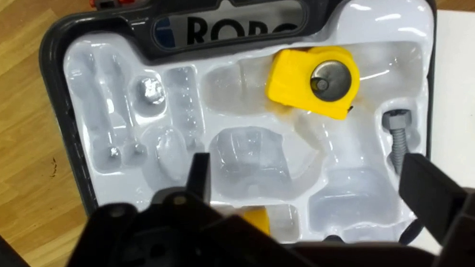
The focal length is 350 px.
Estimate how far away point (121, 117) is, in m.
0.28
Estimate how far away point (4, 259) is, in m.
1.65
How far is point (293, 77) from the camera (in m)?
0.26
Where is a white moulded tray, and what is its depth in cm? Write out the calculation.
Location: (301, 164)
Opposite edges: (78, 126), (427, 114)
Apparent size = √((427 - 78)² + (126 - 114)²) = 349 px
Physical size ≈ 26.5 cm
Depth = focal length · physical size / apparent size = 350 · 26.5 / 349 = 26.6 cm
